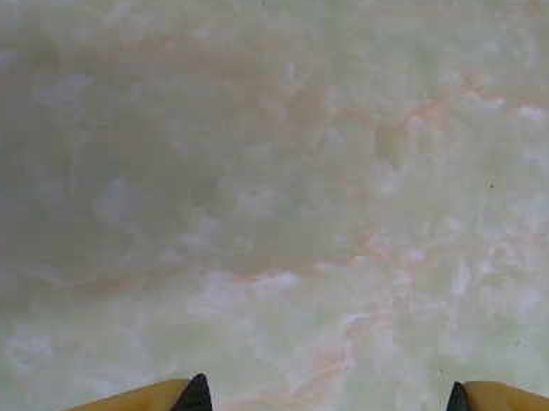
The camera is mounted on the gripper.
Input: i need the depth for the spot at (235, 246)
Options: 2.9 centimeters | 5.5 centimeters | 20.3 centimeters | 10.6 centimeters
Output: 20.3 centimeters
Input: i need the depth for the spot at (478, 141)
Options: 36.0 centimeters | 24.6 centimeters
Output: 24.6 centimeters
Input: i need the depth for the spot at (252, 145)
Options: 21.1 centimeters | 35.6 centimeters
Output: 21.1 centimeters
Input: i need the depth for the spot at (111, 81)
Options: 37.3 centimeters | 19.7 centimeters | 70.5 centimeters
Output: 19.7 centimeters
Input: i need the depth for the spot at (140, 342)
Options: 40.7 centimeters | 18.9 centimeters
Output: 18.9 centimeters
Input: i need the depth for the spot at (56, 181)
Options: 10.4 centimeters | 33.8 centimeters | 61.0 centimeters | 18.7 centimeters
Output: 18.7 centimeters
